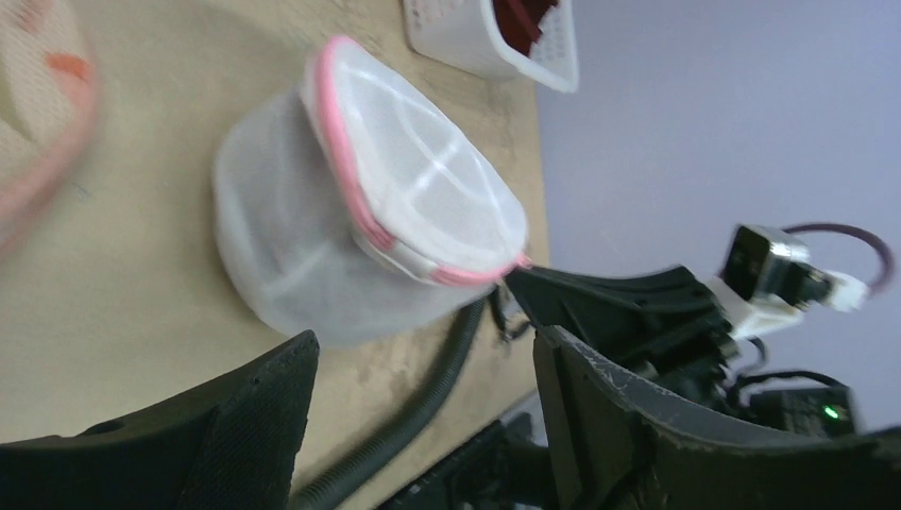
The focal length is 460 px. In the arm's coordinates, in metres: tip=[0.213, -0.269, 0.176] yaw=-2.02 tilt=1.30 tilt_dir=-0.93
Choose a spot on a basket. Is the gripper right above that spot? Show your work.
Basket: pixel (452, 26)
Going straight down, the gripper lands at: (158, 340)
Gap right in the picture ≈ 0.172 m
Gap up in the picture ≈ 0.274 m
Picture right, in the arm's axes = (cos(yaw), sin(yaw)) = (cos(-2.02), sin(-2.02)) = (-0.434, -0.901)
Picture up, in the arm's axes = (-sin(yaw), cos(yaw)) = (0.901, -0.434)
Move = gap right × picture right + gap up × picture up = 0.172 × (-0.434, -0.901) + 0.274 × (0.901, -0.434) = (0.172, -0.274) m
Target = tip + move = (0.213, -0.269) + (0.172, -0.274) = (0.385, -0.543) m
Length of the move = √(0.172² + (-0.274)²) = 0.324 m
Lined up (within 0.02 m)? 0.324 ≥ 0.02, so no
